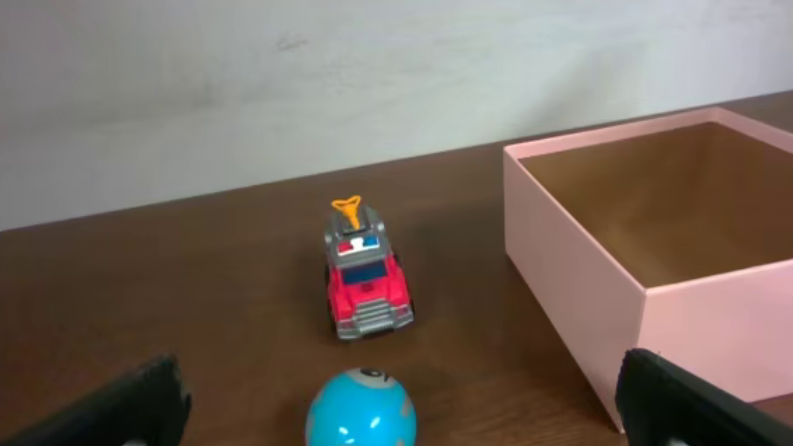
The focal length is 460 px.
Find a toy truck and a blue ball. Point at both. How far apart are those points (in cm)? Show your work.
Toy truck: pixel (371, 307), depth ≈ 32.6 cm
Blue ball: pixel (363, 420), depth ≈ 22.6 cm
Difference across the image ≈ 3.6 cm
Depth difference = 32.6 − 22.6 = 10.0 cm
Distance = √(difference across the image² + depth difference²) = √(3.6² + 10.0²) = 10.6 cm
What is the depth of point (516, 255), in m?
0.390
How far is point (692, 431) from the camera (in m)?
0.072
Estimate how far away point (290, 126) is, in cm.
59.8
